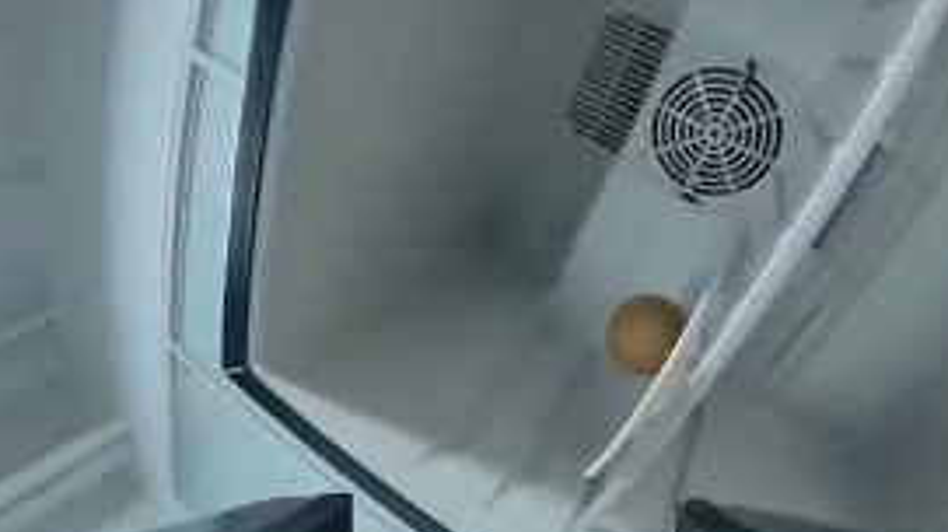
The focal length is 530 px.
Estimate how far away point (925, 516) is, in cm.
26.3
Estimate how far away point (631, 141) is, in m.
0.34
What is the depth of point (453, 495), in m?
0.25
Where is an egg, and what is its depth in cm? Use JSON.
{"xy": [645, 330], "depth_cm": 25.8}
